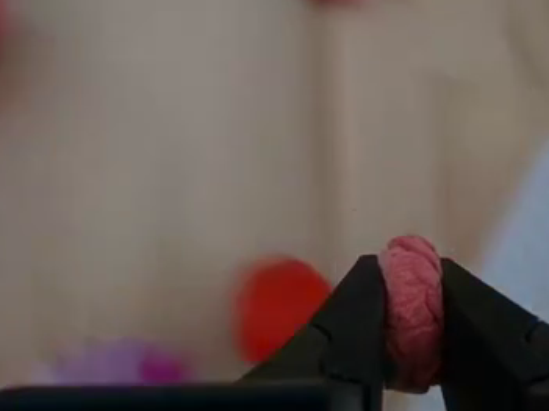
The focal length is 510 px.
closer to camera (the small pink ridged fruit near (413, 269) vs the point at (107, 58)):
the small pink ridged fruit near (413, 269)
the point at (238, 22) camera range:
0.221 m
the point at (157, 230) camera range:
0.203 m
far object the point at (476, 333) vs the point at (85, 150):
the point at (85, 150)
the small pink ridged fruit near (413, 269) ↔ the point at (107, 58) distance:
0.164 m
distance from camera to the point at (213, 336):
0.201 m
